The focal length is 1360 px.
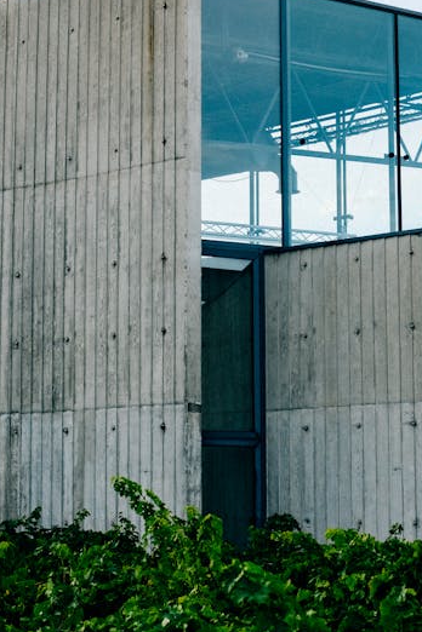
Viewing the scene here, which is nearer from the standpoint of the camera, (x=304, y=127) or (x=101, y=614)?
(x=101, y=614)

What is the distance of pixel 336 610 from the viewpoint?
4395mm

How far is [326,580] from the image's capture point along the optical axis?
4879mm

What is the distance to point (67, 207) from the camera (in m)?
15.0

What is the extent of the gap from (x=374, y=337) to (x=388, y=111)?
3557mm

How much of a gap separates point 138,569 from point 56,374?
9.91 meters

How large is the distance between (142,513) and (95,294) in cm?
935

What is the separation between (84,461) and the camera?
14.4m

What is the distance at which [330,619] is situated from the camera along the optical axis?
166 inches

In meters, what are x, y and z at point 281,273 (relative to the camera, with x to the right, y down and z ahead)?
(0.77, -0.47, 14.72)

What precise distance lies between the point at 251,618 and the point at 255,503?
11.1 meters

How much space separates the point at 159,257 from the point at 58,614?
9616 mm

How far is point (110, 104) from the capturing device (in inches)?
579

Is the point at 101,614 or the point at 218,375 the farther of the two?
the point at 218,375

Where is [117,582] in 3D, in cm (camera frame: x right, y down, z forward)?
(-35, 99, 506)

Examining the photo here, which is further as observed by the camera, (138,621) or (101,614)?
(101,614)

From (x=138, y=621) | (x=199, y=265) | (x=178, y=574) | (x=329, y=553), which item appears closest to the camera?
(x=138, y=621)

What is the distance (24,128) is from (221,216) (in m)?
2.59

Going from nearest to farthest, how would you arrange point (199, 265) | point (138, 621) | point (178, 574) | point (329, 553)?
point (138, 621), point (178, 574), point (329, 553), point (199, 265)

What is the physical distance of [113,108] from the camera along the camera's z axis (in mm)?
14685

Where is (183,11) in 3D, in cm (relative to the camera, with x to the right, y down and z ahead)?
(-28, -318, 1422)

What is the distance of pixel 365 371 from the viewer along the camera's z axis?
13.9 m

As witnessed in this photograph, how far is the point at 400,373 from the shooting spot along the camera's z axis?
44.7ft
